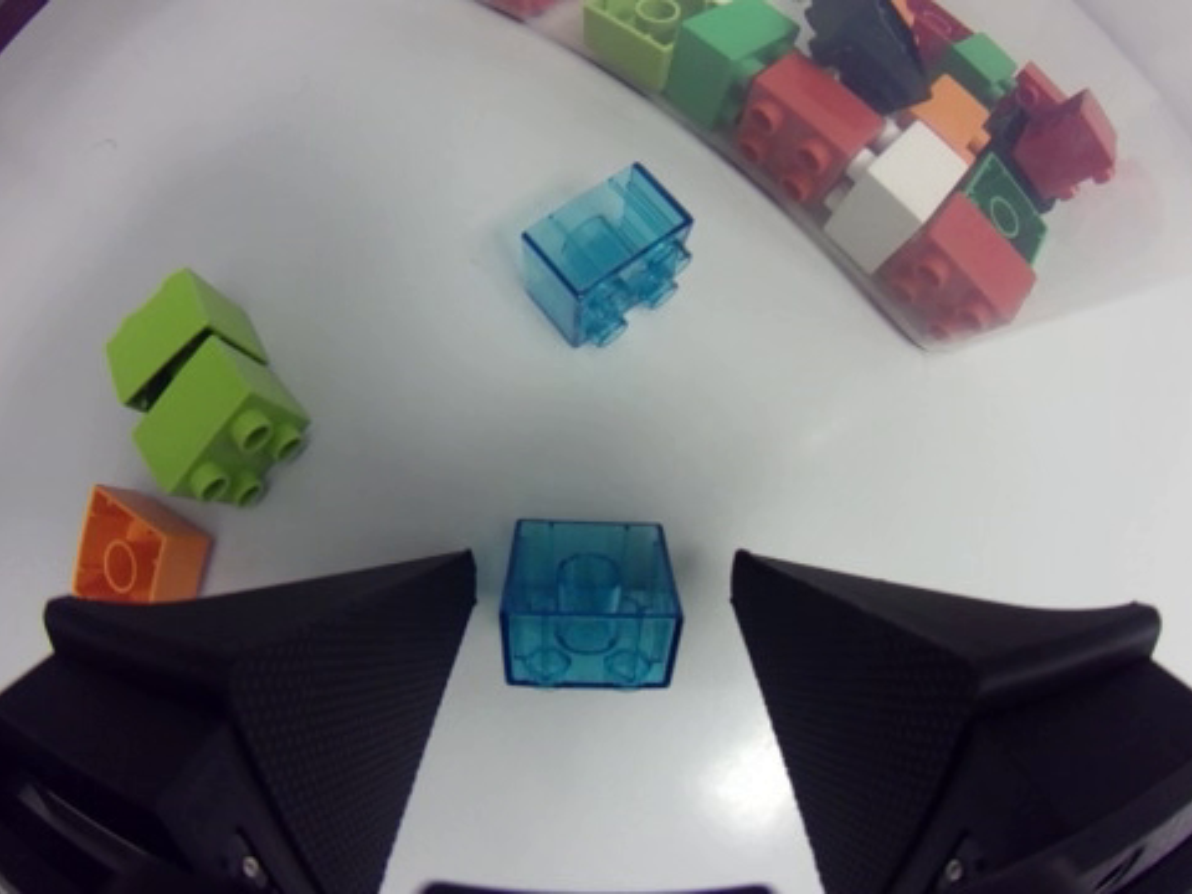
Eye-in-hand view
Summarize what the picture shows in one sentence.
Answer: Two black gripper fingers are positioned on either side of a translucent blue toy brick on a white surface, with another translucent blue brick, lime green bricks and an orange brick nearby and a clear container of mixed-colour bricks at the upper right.
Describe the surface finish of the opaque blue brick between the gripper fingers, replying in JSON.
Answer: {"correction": "The blue brick between the gripper fingers is not opaque", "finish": "translucent"}
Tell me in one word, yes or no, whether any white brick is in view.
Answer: Yes
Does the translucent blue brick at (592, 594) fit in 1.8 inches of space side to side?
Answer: Yes
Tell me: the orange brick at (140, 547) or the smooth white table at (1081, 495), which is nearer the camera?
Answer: The orange brick
